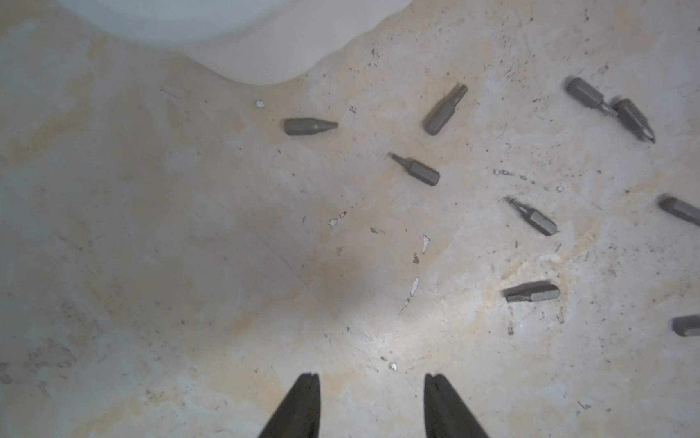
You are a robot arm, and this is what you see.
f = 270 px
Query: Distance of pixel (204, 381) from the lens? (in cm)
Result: 15.2 centimeters.
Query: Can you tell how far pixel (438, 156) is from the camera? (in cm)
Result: 13.0 centimeters.
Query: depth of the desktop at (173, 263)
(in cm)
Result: 14.6 centimeters.
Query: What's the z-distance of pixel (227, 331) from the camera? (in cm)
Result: 14.8 centimeters.
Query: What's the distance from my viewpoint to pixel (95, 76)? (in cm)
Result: 13.7 centimeters.
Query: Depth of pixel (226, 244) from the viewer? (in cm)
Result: 14.3 centimeters.
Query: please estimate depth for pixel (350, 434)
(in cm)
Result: 15.0 centimeters.
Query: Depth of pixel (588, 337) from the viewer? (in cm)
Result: 13.5 centimeters.
